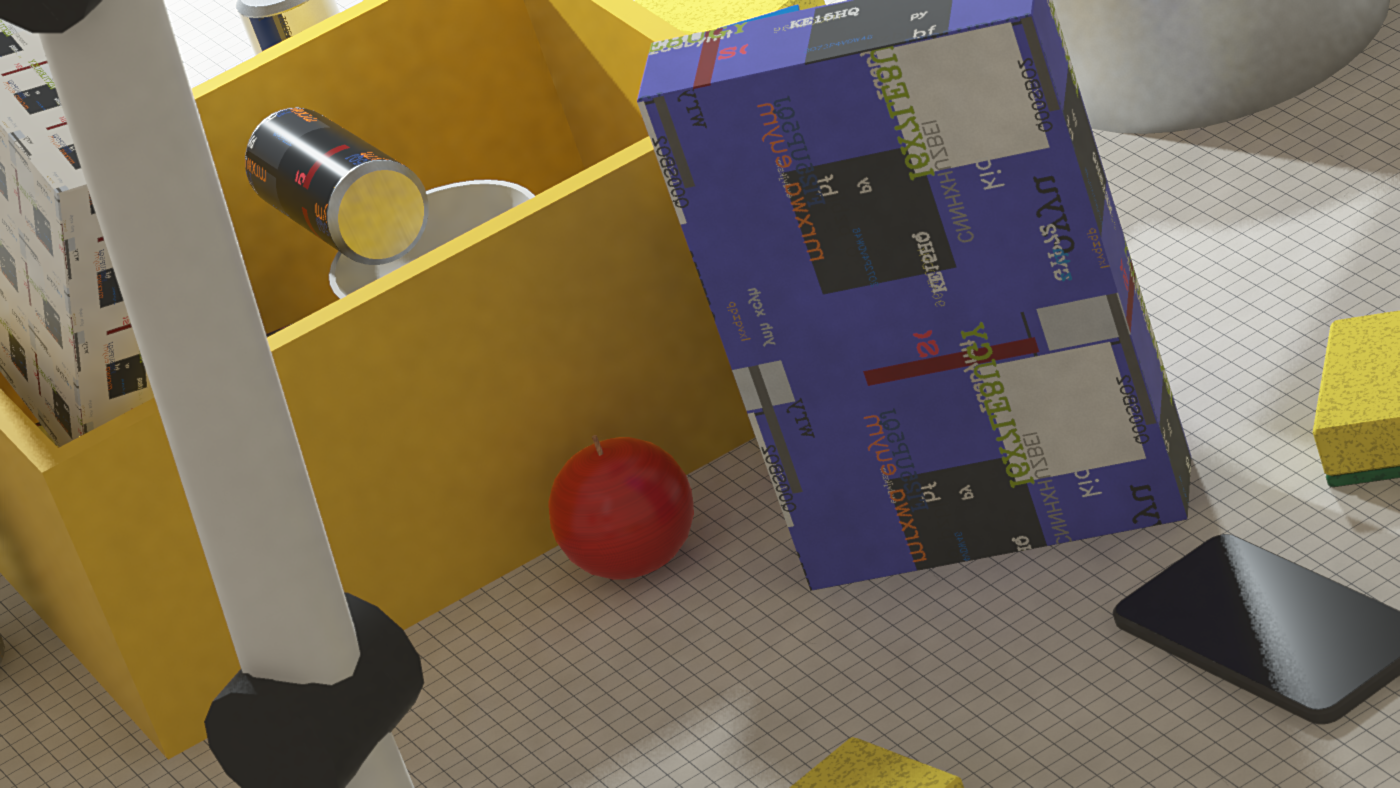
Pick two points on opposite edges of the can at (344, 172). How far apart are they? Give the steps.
Physical size ≈ 5.2 cm
Edge pixels: (307, 229), (365, 141)
Size in the image = √((365 - 307)² + (229 - 141)²) = 105 px
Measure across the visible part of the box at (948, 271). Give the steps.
Physical size ≈ 18.9 cm
Edge pixels: (722, 341), (1119, 220)
Size in the image = √((1119 - 722)² + (341 - 220)²) = 415 px
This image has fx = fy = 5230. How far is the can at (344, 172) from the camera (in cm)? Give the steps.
Depth = focal length · physical size / size in the image = 5230 · 5.2 / 105 = 259.0 cm
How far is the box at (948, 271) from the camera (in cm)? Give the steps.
Depth = focal length · physical size / size in the image = 5230 · 18.9 / 415 = 238.2 cm
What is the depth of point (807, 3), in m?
2.945
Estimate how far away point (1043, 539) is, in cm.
243.4
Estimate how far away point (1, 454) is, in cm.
251.2
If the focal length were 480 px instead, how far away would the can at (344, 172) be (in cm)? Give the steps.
Depth = focal length · physical size / size in the image = 480 · 5.2 / 105 = 23.8 cm
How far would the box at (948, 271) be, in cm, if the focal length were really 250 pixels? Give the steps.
Depth = focal length · physical size / size in the image = 250 · 18.9 / 415 = 11.4 cm
